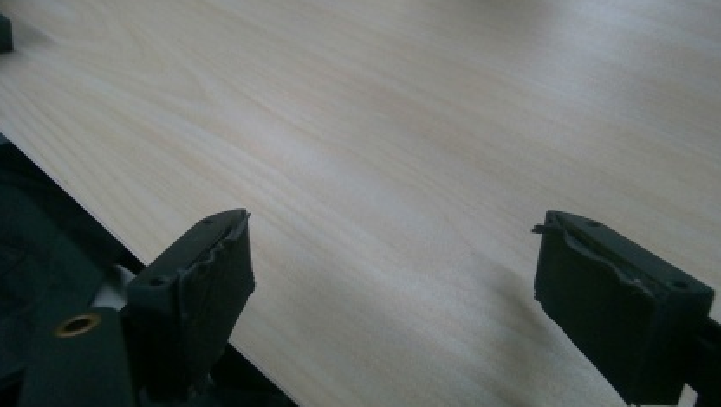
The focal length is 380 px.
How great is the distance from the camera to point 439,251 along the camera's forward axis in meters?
0.12

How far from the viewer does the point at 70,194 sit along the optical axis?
148mm

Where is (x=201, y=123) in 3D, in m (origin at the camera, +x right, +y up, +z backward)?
(-0.067, 0.034, -0.159)

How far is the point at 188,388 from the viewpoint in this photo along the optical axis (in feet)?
0.21

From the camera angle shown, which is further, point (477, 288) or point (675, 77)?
point (675, 77)

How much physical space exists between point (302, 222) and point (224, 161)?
43 millimetres

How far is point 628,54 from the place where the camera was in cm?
16.1

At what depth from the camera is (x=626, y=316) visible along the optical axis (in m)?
0.07

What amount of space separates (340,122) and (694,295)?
0.12 m

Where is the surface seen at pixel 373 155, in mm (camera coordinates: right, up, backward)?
(5, 19, -144)

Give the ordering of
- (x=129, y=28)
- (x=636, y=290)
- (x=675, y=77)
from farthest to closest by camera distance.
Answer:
1. (x=129, y=28)
2. (x=675, y=77)
3. (x=636, y=290)

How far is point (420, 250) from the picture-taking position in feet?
0.41

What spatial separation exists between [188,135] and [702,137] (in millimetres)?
200

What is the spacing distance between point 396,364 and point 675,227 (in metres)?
0.10

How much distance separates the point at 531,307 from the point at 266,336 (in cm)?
8.3

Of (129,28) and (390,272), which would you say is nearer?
(390,272)

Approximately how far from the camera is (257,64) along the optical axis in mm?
172

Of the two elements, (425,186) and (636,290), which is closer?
(636,290)

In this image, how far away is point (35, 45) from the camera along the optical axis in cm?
19.4

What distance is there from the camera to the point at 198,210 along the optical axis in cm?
14.0

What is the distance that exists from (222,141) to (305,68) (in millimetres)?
49

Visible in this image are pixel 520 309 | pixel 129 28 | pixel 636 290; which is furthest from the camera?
pixel 129 28

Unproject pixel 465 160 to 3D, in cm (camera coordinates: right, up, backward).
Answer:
(3.9, 1.6, -14.1)
